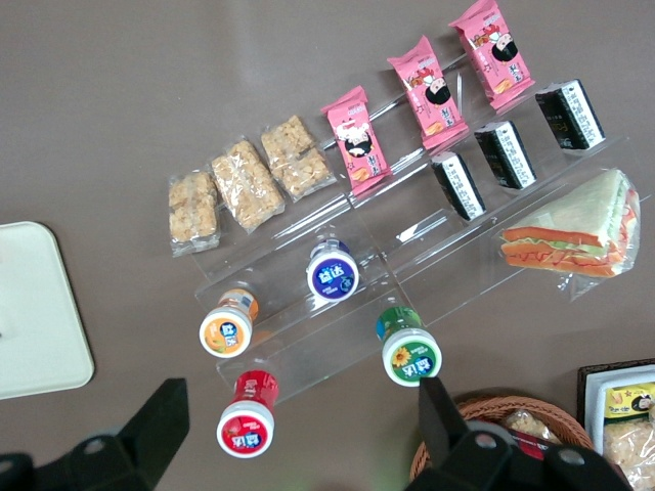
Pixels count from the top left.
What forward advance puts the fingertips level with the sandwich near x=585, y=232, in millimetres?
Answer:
190 mm
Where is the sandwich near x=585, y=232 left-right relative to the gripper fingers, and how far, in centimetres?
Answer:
Right 22.7 cm
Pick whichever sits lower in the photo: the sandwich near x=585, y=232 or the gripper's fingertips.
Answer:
The gripper's fingertips
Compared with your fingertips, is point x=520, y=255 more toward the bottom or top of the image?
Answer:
Top
